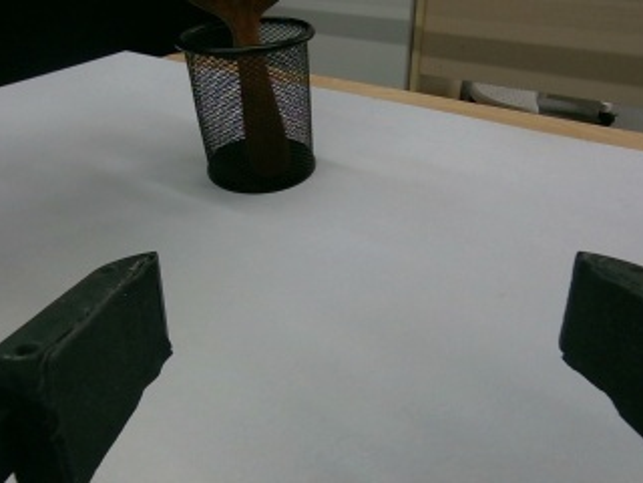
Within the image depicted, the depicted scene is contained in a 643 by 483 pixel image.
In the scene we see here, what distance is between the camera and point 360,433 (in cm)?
16.8

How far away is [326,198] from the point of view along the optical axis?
0.995 ft

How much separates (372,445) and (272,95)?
210mm

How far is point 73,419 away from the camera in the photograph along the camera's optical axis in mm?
62

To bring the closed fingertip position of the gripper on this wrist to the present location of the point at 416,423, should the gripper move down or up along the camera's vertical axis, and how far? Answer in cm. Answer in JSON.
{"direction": "down", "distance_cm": 6.5}

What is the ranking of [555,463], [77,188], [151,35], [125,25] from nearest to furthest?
[555,463] → [77,188] → [125,25] → [151,35]

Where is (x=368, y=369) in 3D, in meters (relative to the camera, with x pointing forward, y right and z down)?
(0.192, 0.021, 0.056)

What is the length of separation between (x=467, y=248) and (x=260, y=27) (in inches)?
8.30

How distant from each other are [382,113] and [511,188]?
163 millimetres

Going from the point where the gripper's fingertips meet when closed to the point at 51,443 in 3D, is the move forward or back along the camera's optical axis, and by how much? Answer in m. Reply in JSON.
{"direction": "back", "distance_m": 0.053}

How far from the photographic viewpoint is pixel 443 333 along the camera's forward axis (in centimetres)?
20.6

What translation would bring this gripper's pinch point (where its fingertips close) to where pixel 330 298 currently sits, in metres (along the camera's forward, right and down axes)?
(0.114, -0.005, 0.023)

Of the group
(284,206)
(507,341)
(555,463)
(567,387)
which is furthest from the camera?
(284,206)

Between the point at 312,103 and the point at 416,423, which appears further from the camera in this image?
the point at 312,103

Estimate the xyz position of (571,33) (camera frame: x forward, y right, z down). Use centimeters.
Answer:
(118.3, 68.6, -57.1)

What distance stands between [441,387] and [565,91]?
4.512 ft

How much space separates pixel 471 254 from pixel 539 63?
1.274m

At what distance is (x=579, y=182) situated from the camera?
31.1 cm

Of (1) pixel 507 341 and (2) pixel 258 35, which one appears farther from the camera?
(2) pixel 258 35

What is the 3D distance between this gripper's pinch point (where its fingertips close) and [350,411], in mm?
89

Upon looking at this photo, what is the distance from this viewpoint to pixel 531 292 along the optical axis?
0.225m

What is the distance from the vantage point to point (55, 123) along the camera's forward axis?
42.5 cm

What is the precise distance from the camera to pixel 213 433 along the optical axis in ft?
0.558

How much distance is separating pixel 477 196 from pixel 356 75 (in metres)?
1.384

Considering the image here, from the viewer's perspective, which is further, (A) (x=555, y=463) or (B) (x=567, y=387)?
(B) (x=567, y=387)

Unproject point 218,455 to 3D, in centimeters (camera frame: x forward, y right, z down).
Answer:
(16.3, -3.9, 8.0)

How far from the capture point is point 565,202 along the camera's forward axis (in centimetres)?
29.1
